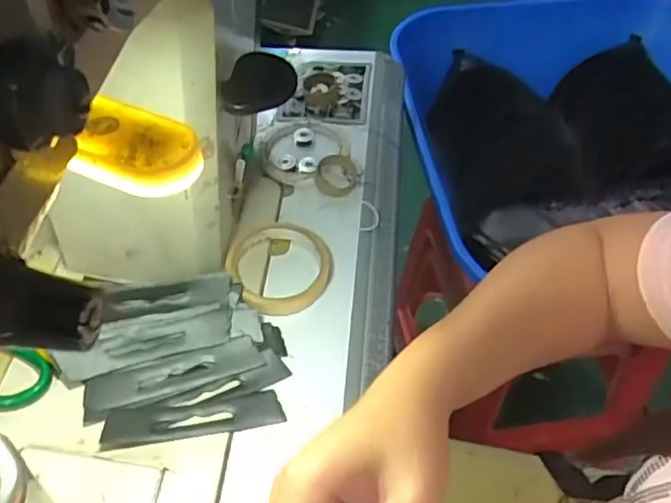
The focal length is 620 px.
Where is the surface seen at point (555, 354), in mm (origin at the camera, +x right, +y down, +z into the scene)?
(140, 66, 401)

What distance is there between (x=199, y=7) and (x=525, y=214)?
489 millimetres

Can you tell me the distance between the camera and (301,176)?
0.62 m

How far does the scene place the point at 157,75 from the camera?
34.8 cm

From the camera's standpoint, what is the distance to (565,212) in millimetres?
700

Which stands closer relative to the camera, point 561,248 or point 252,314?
point 561,248

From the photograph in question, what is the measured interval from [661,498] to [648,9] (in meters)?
0.89

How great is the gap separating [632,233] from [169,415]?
34.6 centimetres

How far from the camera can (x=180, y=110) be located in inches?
14.89

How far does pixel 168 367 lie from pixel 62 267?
0.14 metres

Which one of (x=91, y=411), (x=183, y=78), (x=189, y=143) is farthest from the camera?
(x=91, y=411)

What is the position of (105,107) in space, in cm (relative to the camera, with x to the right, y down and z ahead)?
(-8.8, -5.5, 23.2)

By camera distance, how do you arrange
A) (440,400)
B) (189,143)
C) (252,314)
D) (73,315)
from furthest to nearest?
(252,314) > (440,400) > (189,143) > (73,315)

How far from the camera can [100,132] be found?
227 millimetres

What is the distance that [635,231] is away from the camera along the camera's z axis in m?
0.42

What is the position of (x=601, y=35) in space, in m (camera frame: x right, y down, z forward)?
(0.404, -0.328, 0.956)

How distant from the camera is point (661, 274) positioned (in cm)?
35.3

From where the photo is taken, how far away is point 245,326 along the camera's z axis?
49.3cm

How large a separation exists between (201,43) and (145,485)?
0.29 m

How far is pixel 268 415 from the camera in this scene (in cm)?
46.4

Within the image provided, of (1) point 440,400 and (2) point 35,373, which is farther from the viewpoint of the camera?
(2) point 35,373

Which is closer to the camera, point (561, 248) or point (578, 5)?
point (561, 248)

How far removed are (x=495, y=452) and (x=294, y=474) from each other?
397mm
